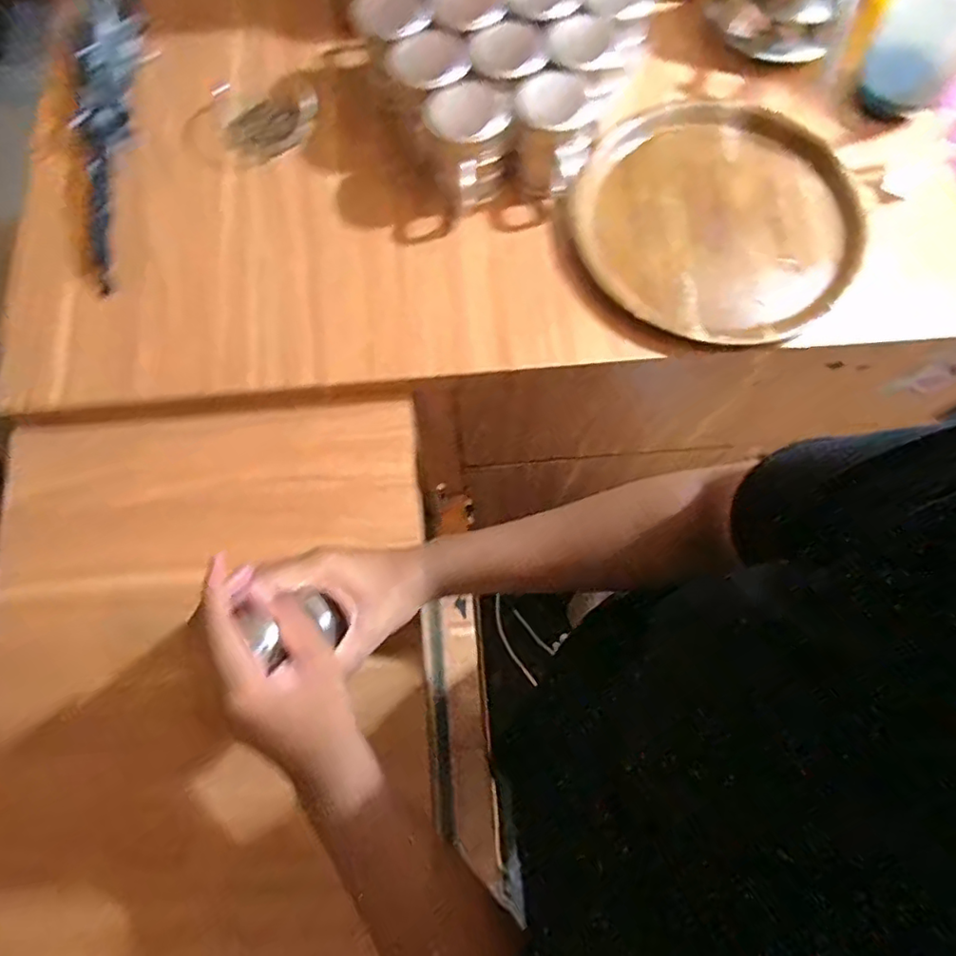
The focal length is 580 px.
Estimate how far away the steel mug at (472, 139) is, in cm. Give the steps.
Edge pixels: (464, 80), (464, 215)
Actual span ≈ 13.3 cm
Span in pixels = 215 - 80 = 135 px
Distance from the camera = focal length × actual span / span in pixels = 580 × 13.3 / 135 = 57.1 cm
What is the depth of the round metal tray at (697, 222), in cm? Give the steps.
Edge pixels: (567, 222), (866, 222)
Actual span ≈ 31.2 cm
Span in pixels = 866 - 567 = 299 px
Distance from the camera = focal length × actual span / span in pixels = 580 × 31.2 / 299 = 60.5 cm
